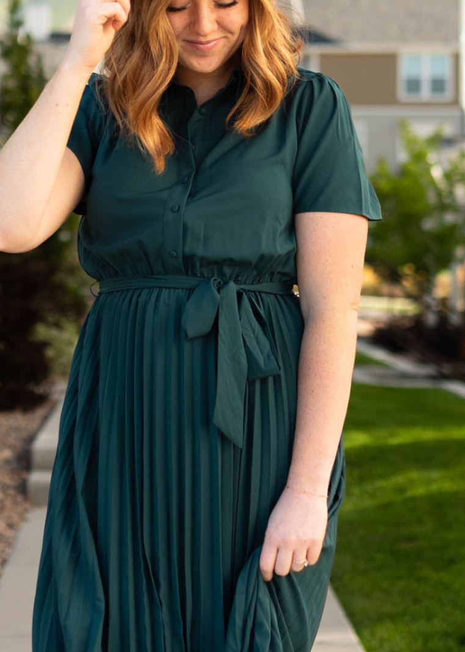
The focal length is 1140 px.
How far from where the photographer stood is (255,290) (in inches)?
79.1

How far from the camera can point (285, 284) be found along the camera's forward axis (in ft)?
6.76

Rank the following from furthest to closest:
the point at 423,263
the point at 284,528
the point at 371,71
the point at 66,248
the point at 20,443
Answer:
the point at 371,71 > the point at 423,263 > the point at 66,248 > the point at 20,443 > the point at 284,528

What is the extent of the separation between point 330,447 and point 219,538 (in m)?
0.25

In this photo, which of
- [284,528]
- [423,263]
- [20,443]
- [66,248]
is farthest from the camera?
[423,263]

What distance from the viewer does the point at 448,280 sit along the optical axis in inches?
1638

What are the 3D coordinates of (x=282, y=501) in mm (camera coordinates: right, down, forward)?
(86, 300, 1939)

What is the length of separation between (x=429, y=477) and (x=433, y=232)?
1550cm

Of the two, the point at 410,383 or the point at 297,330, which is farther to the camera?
the point at 410,383

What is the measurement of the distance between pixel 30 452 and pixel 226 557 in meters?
5.65

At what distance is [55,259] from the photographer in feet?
44.0

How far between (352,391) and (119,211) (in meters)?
11.0

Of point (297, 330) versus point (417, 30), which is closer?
point (297, 330)

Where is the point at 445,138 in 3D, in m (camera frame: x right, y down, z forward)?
(5.19, -4.56, 28.36)

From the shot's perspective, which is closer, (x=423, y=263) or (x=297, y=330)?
(x=297, y=330)

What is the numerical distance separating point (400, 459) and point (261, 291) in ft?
21.3

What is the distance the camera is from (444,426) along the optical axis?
32.7 feet

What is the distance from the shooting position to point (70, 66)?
74.5 inches

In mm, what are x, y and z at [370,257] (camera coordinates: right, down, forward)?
(2821, -1403, 23577)

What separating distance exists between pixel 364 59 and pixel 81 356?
45.1 meters

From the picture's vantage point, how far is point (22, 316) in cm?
925

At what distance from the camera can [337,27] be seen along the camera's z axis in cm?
4585

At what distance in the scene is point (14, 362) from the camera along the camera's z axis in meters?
9.15
